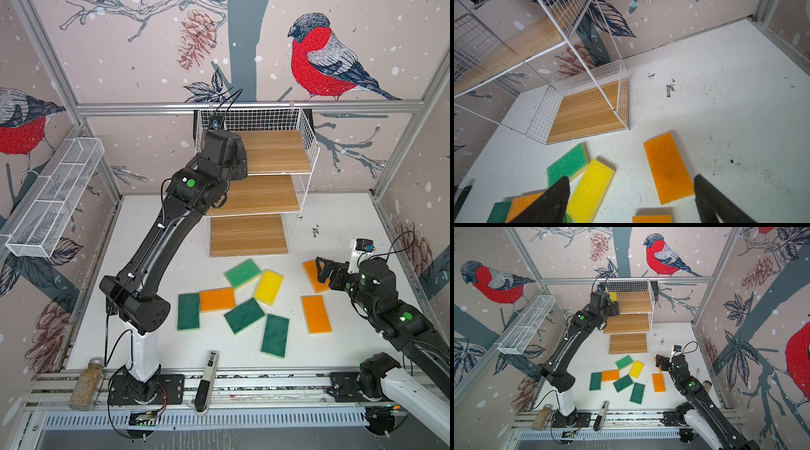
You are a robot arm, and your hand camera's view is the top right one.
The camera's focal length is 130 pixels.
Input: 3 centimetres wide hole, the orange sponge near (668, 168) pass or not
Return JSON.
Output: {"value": false}
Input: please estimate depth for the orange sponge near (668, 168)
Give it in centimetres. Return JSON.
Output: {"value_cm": 25.1}
